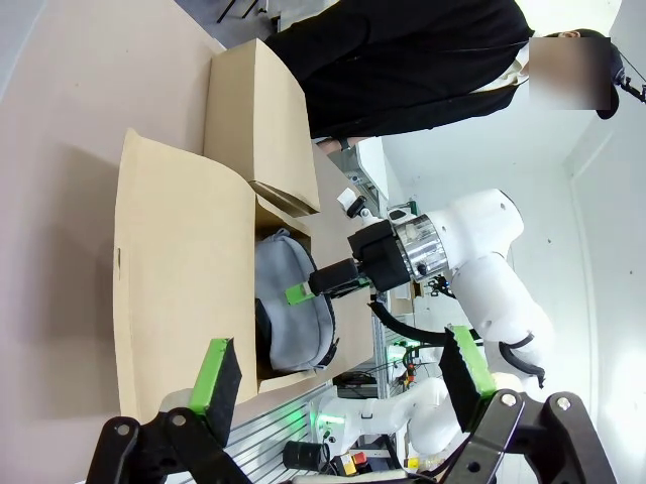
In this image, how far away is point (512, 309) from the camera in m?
0.447

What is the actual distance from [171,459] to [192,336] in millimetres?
226

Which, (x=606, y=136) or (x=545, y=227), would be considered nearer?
(x=606, y=136)

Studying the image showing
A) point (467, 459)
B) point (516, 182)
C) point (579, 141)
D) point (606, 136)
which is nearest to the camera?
point (467, 459)

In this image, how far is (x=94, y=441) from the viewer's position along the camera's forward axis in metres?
0.260

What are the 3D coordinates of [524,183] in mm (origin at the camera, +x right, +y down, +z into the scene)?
(2000, -641, 3227)

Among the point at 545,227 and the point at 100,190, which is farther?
the point at 545,227

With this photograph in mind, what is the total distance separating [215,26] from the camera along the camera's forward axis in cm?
179.1

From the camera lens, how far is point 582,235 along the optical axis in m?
2.870

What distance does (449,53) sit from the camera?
68.7 centimetres

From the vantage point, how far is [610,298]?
2.426 metres

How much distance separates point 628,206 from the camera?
216.8cm

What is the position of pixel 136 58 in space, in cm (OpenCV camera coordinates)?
(-22.5, -22.8, 36.2)

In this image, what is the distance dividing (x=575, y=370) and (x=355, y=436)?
2.776 meters

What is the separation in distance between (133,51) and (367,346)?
1.045 meters

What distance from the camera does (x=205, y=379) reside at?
11.0cm

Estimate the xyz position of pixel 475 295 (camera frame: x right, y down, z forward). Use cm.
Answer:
(20.9, 6.6, 46.7)

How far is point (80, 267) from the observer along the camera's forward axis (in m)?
0.286

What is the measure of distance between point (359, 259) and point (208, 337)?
0.246m

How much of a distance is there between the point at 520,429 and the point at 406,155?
132.35 inches

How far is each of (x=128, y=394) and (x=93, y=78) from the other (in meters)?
0.313

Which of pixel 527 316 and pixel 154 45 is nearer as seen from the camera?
pixel 154 45

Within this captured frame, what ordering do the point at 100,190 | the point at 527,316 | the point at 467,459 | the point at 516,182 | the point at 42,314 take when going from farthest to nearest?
the point at 516,182
the point at 527,316
the point at 100,190
the point at 42,314
the point at 467,459
